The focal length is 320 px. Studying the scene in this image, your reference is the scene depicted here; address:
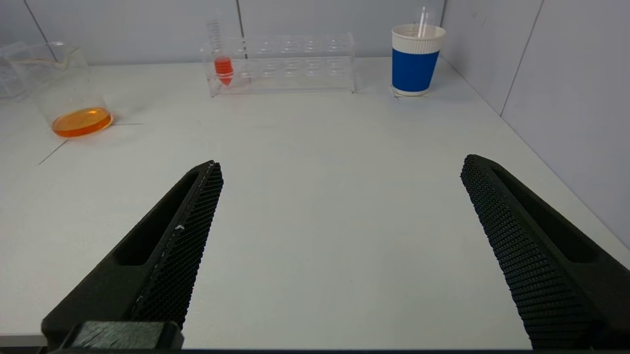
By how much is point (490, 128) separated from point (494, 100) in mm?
66

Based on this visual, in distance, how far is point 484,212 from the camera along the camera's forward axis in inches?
4.10

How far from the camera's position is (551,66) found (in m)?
0.342

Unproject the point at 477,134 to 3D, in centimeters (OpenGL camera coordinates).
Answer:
(20.4, 5.9, -40.7)

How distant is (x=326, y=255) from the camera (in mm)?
266

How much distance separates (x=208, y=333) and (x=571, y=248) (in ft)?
0.698

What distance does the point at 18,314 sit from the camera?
0.230 metres

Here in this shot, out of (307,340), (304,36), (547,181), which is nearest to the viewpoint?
(307,340)

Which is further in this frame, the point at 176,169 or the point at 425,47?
the point at 425,47

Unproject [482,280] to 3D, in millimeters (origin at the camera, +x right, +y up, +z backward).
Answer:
(126, -76, -242)

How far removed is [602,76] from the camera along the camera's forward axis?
282mm

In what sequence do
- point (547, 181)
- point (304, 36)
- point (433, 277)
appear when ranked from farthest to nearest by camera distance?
point (304, 36)
point (547, 181)
point (433, 277)

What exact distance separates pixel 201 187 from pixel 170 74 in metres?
0.601

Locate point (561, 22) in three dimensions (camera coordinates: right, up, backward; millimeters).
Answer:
(250, 163, -325)

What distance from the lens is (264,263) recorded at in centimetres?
26.1

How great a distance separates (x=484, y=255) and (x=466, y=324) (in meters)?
0.067

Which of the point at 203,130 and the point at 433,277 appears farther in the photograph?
the point at 203,130

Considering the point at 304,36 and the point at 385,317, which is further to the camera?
the point at 304,36

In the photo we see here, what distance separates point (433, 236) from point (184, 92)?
0.463 metres

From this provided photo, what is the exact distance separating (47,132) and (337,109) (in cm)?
41.0

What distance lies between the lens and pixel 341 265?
0.257m

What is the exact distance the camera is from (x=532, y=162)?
0.361 m

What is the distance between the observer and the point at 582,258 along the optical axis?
75 mm
